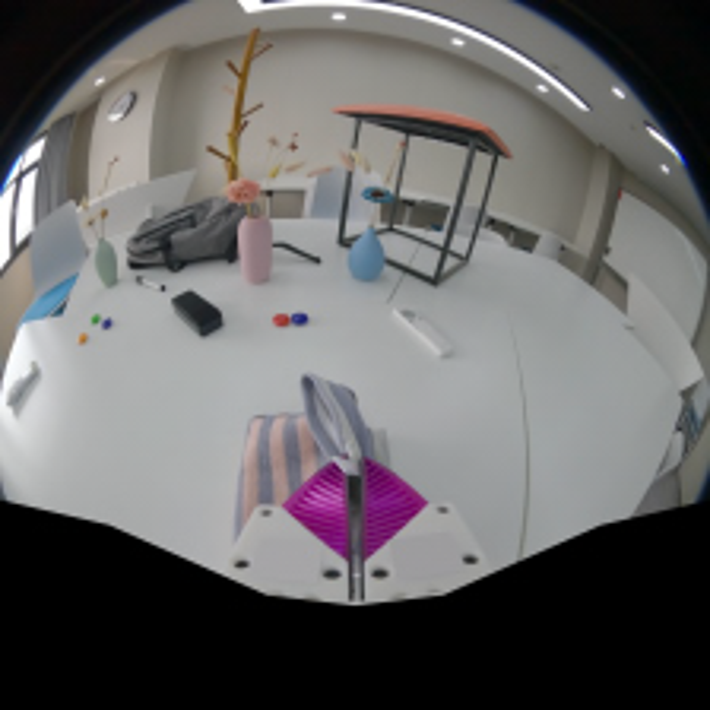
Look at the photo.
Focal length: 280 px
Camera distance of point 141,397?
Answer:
Approximately 310 mm.
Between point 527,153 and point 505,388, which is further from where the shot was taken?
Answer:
Point 527,153.
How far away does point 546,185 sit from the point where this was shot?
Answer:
Approximately 2322 mm.
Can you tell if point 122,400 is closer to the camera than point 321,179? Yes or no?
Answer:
Yes.
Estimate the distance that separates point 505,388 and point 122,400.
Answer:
Approximately 626 mm.
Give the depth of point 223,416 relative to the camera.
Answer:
Approximately 321 mm.
